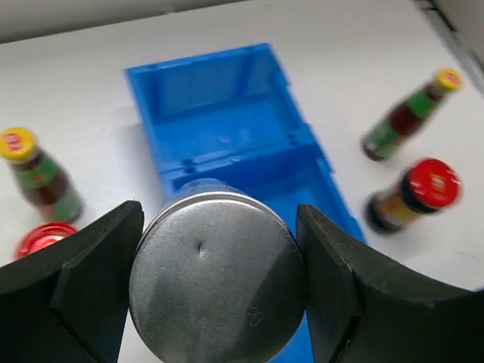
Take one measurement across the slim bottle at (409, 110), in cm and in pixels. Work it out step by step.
Real span ≈ 4.1 cm
Edges: (402, 102), (423, 124)
Span in the image = √((423 − 402)² + (124 − 102)²) = 30 px
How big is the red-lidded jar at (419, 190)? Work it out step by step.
Real span ≈ 13.6 cm
Edges: (367, 217), (455, 173)
Span in the image = √((455 − 367)² + (217 − 173)²) = 98 px
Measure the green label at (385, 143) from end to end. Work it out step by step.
Real span ≈ 4.4 cm
Edges: (372, 130), (393, 151)
Span in the image = √((393 − 372)² + (151 − 130)²) = 30 px
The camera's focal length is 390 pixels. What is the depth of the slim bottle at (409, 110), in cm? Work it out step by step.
Depth = focal length × real span ÷ span in the image = 390 × 4.1 ÷ 30 = 53.3 cm
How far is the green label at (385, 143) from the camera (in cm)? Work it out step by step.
Depth = focal length × real span ÷ span in the image = 390 × 4.4 ÷ 30 = 57.2 cm
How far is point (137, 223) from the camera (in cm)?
14.2
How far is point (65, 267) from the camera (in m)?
0.086
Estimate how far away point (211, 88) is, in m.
0.582
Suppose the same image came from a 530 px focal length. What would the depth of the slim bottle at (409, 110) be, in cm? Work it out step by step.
Depth = focal length × real span ÷ span in the image = 530 × 4.1 ÷ 30 = 72.4 cm
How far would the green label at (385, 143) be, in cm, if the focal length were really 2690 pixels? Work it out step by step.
Depth = focal length × real span ÷ span in the image = 2690 × 4.4 ÷ 30 = 394.5 cm
